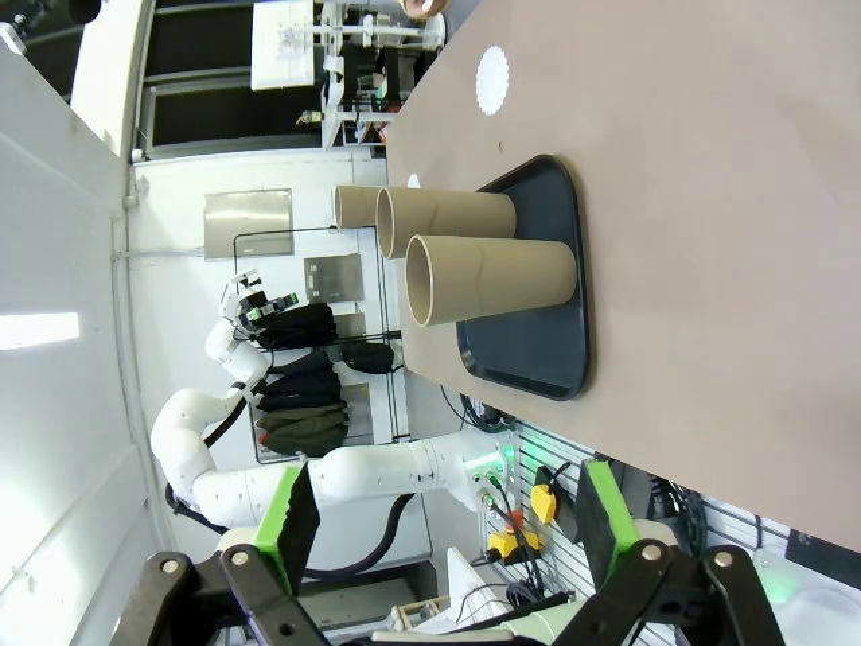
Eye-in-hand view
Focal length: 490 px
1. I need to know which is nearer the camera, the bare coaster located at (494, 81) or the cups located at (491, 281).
cups
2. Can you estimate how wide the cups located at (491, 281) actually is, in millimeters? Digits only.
73
